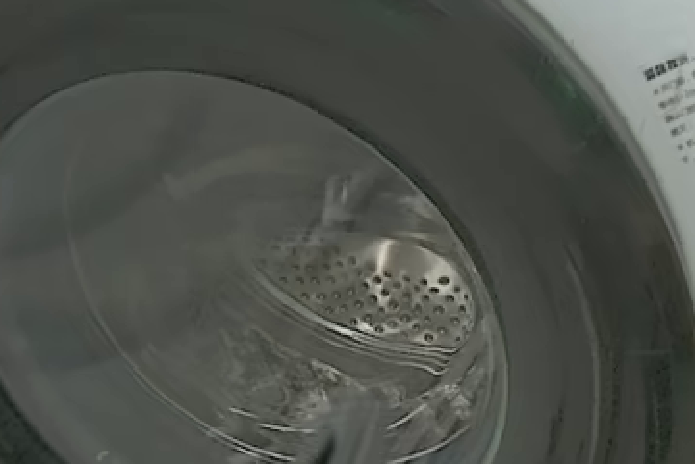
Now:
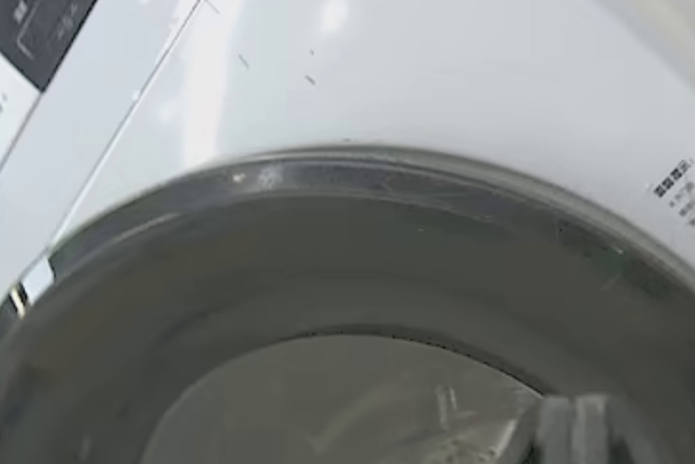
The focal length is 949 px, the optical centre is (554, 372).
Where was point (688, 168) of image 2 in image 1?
[685, 63]
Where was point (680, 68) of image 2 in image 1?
out of view
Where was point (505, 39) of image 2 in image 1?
out of view
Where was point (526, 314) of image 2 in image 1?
[470, 144]
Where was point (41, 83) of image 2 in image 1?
out of view
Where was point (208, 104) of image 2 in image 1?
out of view
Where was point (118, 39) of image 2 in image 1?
out of view
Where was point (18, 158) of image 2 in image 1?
out of view
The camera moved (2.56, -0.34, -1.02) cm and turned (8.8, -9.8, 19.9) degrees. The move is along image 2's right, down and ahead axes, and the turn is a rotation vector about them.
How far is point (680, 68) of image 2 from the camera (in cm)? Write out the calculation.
Match in image 1: out of view, so can't triangulate
Estimated depth ~ 40.3 cm
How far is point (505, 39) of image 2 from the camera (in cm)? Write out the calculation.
Match in image 1: out of view, so can't triangulate
Estimated depth ~ 40.6 cm
